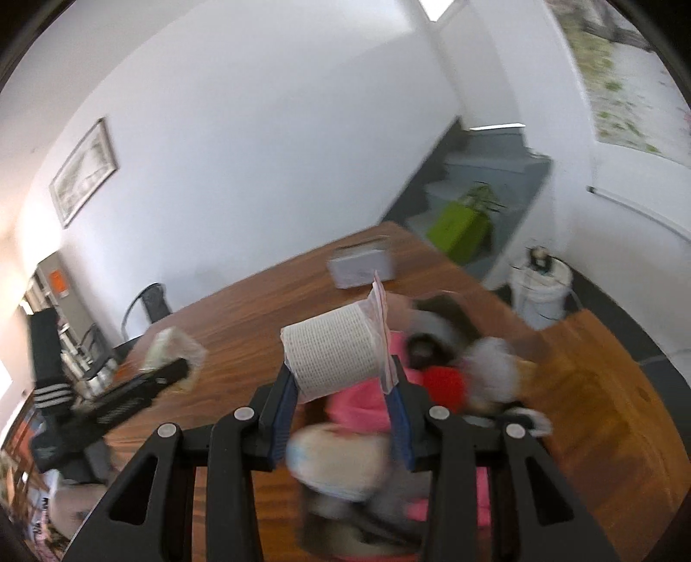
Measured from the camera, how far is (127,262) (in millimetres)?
1937

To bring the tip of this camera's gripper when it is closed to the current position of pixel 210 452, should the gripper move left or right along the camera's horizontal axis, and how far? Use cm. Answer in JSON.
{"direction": "left", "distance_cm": 3.7}

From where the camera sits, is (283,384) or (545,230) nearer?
(283,384)

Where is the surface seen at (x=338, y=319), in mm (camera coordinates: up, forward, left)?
(-10, 113, 1)

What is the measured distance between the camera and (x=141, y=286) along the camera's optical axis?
2.067m

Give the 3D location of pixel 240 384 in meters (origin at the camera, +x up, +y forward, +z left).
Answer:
(-0.137, 0.369, 0.152)

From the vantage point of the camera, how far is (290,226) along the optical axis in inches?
75.28

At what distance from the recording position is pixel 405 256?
54.0cm

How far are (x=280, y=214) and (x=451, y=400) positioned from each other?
74.74 inches

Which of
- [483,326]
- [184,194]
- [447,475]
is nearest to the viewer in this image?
[447,475]

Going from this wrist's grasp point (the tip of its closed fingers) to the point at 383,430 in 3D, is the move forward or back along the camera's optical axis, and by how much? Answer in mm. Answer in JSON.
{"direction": "forward", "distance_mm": 24}

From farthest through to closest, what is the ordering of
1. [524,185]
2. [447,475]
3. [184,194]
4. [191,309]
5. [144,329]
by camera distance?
[144,329]
[184,194]
[524,185]
[191,309]
[447,475]

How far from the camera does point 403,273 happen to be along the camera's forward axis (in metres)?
0.481

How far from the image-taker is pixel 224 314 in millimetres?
626

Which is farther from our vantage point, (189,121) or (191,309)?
(189,121)

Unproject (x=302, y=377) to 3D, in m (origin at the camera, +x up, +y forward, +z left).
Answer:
(-0.034, 0.104, 0.015)

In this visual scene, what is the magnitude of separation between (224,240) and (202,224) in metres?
0.235

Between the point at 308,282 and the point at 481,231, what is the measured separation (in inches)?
33.62

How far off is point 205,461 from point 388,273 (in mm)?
444

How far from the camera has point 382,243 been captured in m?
0.478

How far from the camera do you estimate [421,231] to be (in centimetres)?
167.3

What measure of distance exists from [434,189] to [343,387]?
1.866m

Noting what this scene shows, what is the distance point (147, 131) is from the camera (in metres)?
1.408

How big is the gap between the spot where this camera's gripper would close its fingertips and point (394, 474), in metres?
0.085

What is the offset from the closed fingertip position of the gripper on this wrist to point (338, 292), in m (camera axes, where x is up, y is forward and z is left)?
(0.040, 0.377, 0.004)

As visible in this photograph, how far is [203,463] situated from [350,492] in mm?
107

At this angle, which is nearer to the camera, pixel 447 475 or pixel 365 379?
pixel 447 475
